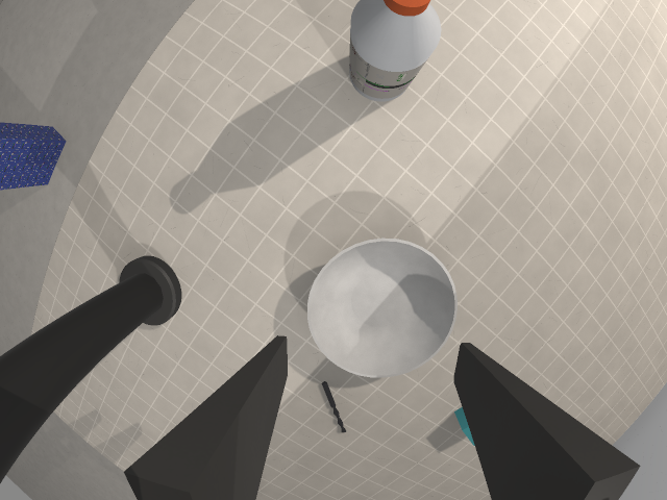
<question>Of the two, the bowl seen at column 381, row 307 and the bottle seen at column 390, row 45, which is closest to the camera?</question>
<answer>bottle</answer>
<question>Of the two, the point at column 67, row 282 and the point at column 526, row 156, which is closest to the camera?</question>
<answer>point at column 526, row 156</answer>
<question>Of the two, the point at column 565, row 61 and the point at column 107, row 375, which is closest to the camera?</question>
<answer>point at column 565, row 61</answer>
